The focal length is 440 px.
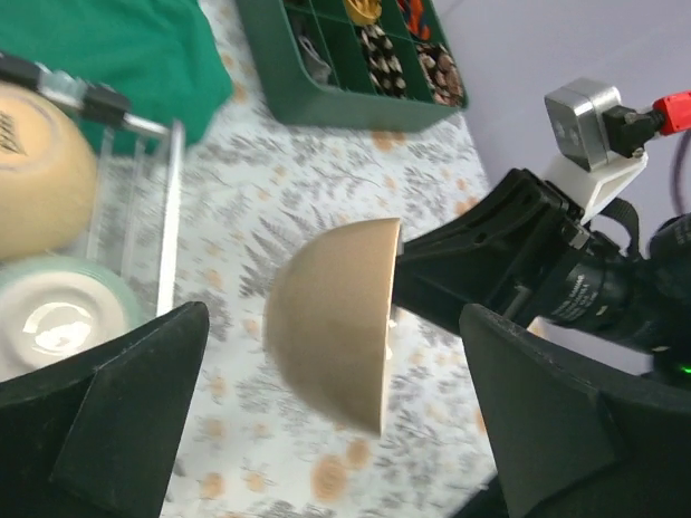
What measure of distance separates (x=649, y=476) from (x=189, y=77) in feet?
1.352

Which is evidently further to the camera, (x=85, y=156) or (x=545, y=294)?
(x=85, y=156)

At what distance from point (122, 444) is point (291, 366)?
4.70 inches

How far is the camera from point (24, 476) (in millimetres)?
63

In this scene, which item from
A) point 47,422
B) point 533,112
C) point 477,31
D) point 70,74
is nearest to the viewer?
point 47,422

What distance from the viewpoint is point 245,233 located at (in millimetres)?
434

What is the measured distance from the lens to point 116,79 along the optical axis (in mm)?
347

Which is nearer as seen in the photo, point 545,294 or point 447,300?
point 545,294

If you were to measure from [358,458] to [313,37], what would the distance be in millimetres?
455

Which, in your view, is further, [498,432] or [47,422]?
[498,432]

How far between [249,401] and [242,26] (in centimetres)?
42.3

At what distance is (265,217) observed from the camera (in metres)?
0.454

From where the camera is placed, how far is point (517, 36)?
2.416 feet

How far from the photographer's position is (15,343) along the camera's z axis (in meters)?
0.213

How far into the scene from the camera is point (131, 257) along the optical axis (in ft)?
1.170

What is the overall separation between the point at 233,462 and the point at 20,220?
0.243m

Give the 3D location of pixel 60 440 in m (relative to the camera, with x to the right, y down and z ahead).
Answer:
(-0.047, 0.030, 0.071)

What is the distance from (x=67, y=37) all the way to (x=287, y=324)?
29.9cm

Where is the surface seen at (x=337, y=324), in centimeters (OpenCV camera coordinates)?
(-0.3, 2.8, 19.0)

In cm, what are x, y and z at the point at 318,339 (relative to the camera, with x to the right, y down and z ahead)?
(-1.2, 3.6, 19.5)

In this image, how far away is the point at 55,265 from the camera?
252 millimetres

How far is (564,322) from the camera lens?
273mm

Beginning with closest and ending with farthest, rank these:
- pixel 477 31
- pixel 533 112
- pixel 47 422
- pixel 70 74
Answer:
pixel 47 422 → pixel 70 74 → pixel 533 112 → pixel 477 31
